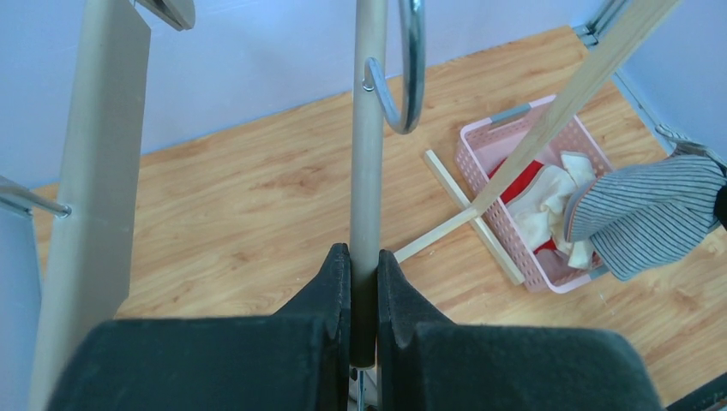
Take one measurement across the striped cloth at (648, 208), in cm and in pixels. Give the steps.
Actual size ≈ 12.8 cm
Endpoints: (627, 167), (676, 261)
Apparent size = √((676 - 627)² + (261 - 167)²) = 106 px
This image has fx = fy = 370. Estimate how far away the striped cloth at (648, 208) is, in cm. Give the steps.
Distance from the camera = focal length × actual size / apparent size = 370 × 12.8 / 106 = 44.7 cm
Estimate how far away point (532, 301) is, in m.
0.594
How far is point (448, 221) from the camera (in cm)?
58.5
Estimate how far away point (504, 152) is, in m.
0.686
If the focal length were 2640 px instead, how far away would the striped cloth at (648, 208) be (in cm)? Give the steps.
Distance from the camera = focal length × actual size / apparent size = 2640 × 12.8 / 106 = 318.8 cm
